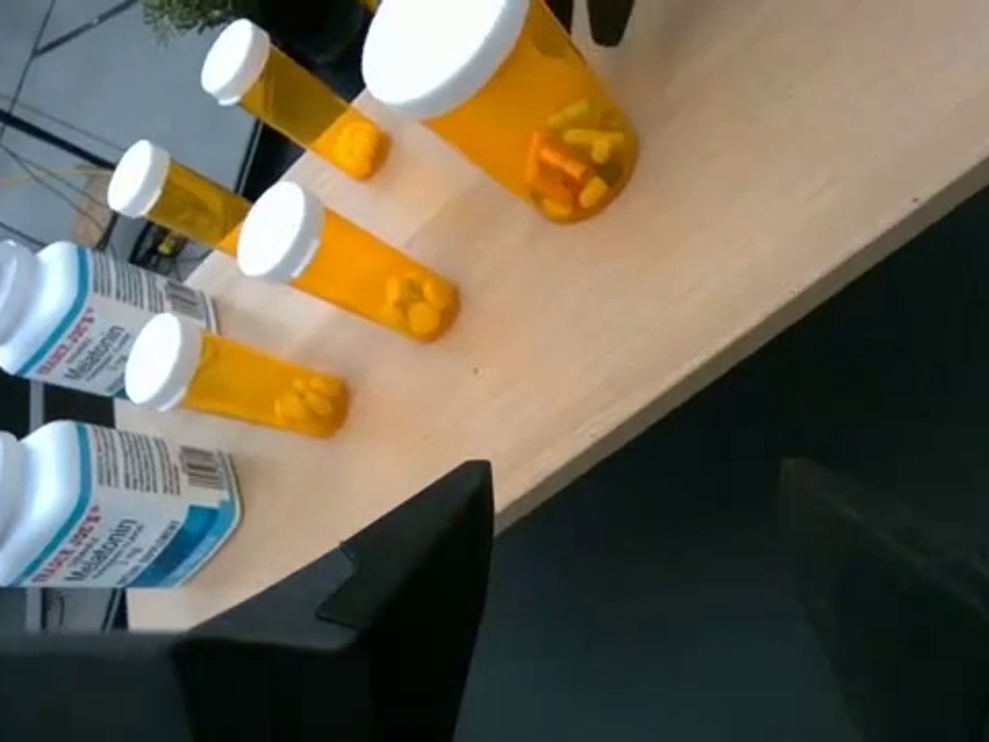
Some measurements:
Question: Someone behind the camera has a finger on the white cap near (439,42). Should I tell them to slide it left or right to reach the translucent orange plastic bottle near (198,372)?
Answer: Left

Question: Which of the translucent orange plastic bottle near (198,372) or the white cap near (439,42) leaves more empty space between itself and the bottom of the image?
Answer: The white cap

Question: To nest the translucent orange plastic bottle near (198,372) onto the white cap near (439,42), which horizontal direction must the translucent orange plastic bottle near (198,372) move as the camera sees it: right or left?
Answer: Right

Question: If a horizontal line swept down the image from its top edge, which would it touch first, the white cap near (439,42) or the translucent orange plastic bottle near (198,372)?
Answer: The white cap

